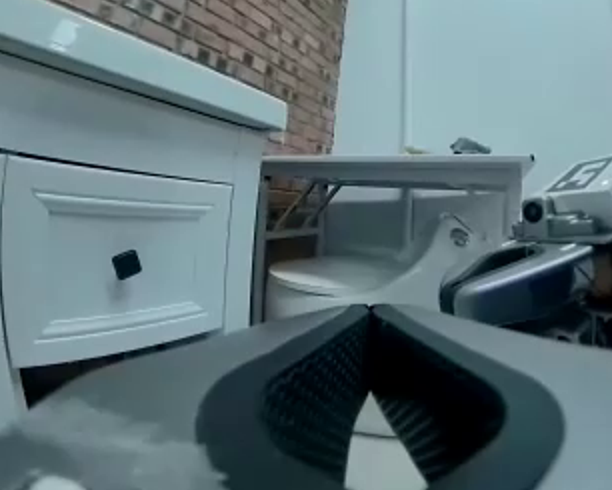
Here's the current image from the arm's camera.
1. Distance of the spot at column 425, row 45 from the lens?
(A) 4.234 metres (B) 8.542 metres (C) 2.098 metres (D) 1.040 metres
(D) 1.040 metres
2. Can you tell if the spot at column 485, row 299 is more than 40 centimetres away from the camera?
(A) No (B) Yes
(A) No
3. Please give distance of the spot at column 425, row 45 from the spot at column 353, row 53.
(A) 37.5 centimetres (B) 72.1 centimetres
(A) 37.5 centimetres
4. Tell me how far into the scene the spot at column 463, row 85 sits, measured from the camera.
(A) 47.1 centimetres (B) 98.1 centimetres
(B) 98.1 centimetres
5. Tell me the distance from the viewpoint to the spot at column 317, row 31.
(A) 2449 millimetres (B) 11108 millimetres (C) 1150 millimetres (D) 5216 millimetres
(C) 1150 millimetres
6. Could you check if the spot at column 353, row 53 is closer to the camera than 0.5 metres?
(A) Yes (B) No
(B) No
